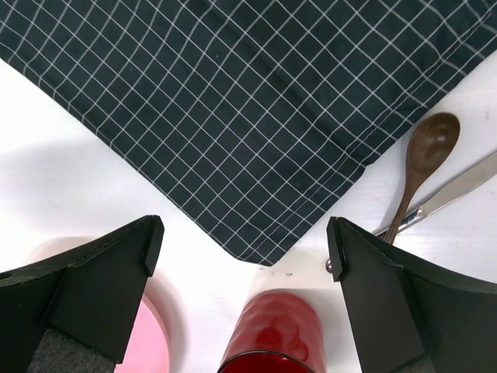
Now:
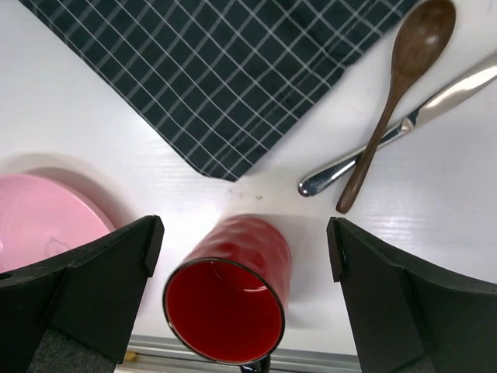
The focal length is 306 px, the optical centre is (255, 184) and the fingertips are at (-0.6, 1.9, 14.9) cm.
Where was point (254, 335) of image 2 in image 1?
out of view
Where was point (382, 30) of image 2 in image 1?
[396, 137]
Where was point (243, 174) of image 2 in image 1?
[278, 260]
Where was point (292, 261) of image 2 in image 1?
[322, 332]
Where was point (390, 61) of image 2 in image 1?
[405, 161]
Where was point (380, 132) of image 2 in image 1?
[399, 218]
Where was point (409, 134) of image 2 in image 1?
[424, 219]
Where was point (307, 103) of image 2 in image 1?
[333, 197]
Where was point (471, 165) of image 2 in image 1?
[482, 244]
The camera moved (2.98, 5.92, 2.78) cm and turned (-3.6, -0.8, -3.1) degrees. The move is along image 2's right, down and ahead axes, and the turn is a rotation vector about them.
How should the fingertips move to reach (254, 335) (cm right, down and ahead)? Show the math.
In image 1: out of view, so can't triangulate
Estimated depth ≈ 23.3 cm
Right of the camera = (x − centre x) × depth ÷ focal length = (254 − 255) × 23.3 ÷ 306 = -0.1 cm
Down from the camera = (y − centre y) × depth ÷ focal length = (335 − 184) × 23.3 ÷ 306 = 11.5 cm
From the fingertips = (right, down, depth) − fingertips = (-0.1, 11.5, 23.3) − (-0.6, 1.9, 14.9) = (0.5, 9.6, 8.4) cm
Between the fingers? no
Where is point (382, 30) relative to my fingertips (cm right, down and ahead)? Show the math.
In image 1: (396, 137)
Lens distortion: small
Without the rotation = (396, 137) rotated by (3.6, 0.8, 3.1) degrees = (406, 125)
Shift in y = 125 − 30 = 95 px
Pixels from centre = 125 − 184 = -59 px
Depth = (focal length × move down − pixels from centre × move ahead) ÷ shift = (306 × 5.92 − (-59) × 2.78) ÷ 95 = (1811.52 − (-164.02)) ÷ 95 = 1975.54 ÷ 95 = 20.8 cm
Right of the camera = (x − centre x) × depth ÷ focal length = (382 − 255) × 20.8 ÷ 306 = 8.6 cm
Down from the camera = (y − centre y) × depth ÷ focal length = (30 − 184) × 20.8 ÷ 306 = -10.5 cm
From the fingertips = (right, down, depth) − fingertips = (8.6, -10.5, 20.8) − (-0.6, 1.9, 14.9) = (9.2, -12.4, 5.9) cm
Between the fingers? no
